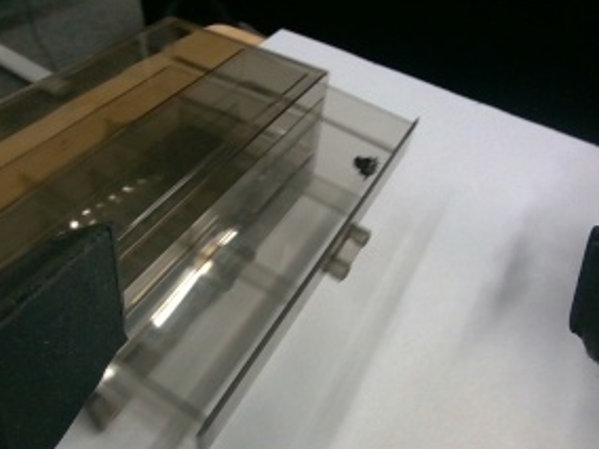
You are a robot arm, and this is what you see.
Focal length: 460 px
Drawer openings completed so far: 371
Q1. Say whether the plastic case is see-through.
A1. Yes, it is.

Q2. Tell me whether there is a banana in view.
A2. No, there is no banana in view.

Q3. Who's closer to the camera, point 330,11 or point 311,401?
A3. Point 311,401.

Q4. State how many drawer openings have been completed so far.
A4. 371 drawer openings

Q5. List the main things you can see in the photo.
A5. A clear smoky plastic case with an open part, a small dark object, a white surface and two dark gripper fingers.

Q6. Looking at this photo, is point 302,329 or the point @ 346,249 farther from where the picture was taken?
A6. Point 302,329.

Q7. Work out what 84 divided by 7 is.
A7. It is 12.

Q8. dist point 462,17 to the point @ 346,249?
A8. 85.1 cm.

